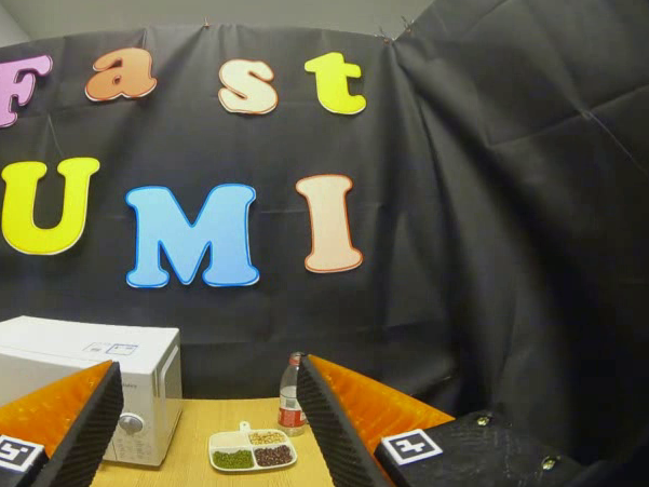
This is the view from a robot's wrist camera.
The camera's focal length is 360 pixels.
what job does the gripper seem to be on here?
It's probably a tabletop handling task with the food tray, bottle or microwave, but the exact step isn't clear.

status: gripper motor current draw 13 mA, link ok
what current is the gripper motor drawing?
The gripper motor is drawing 13 mA.

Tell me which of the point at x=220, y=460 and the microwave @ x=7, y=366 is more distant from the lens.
the point at x=220, y=460

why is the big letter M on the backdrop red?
It's blue, not red.

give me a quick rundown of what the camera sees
A wooden table holds a white microwave, a divided white tray of what look like beans or grains, and a plastic bottle with a red label. Behind it hangs a black cloth with colorful letters spelling Fast UMI. Two orange gripper fingers with black-and-white markers reach in from the bottom.

